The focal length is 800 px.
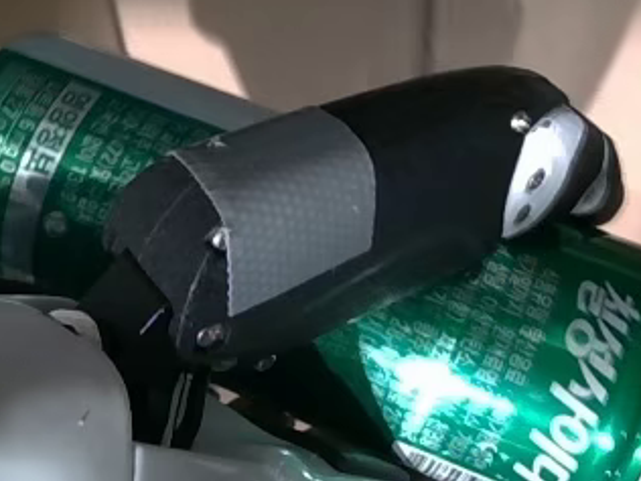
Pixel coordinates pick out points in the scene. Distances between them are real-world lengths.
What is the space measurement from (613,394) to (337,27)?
0.595ft

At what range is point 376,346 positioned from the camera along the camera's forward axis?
0.126 meters

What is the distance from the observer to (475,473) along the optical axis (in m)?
0.131

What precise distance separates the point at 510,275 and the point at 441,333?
0.046ft

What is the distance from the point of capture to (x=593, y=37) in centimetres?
26.2

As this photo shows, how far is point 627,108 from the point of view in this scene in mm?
280

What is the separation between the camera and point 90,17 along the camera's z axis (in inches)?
10.02

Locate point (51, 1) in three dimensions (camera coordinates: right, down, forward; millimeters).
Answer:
(-77, -69, 226)

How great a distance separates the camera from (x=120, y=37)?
0.280 m

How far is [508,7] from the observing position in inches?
10.15

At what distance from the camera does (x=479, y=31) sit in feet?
0.873

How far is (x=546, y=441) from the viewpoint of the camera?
4.88 inches

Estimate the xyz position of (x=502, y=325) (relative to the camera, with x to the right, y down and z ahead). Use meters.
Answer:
(0.028, 0.013, 0.123)

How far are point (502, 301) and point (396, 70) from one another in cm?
17.2

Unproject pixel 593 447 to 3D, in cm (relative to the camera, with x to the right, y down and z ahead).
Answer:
(4.2, 3.2, 12.3)

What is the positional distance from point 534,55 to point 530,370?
0.573 ft
